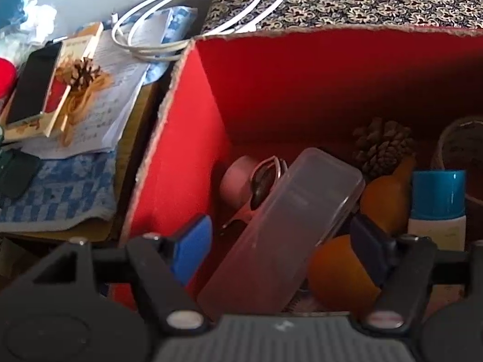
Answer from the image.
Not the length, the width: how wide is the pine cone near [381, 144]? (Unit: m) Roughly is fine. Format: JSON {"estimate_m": 0.05}
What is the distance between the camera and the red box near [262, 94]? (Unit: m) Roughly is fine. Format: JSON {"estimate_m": 0.27}
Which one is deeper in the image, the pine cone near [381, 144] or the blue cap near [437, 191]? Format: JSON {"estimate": "pine cone"}
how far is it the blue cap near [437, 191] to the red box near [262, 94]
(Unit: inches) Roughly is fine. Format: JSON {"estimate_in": 6}
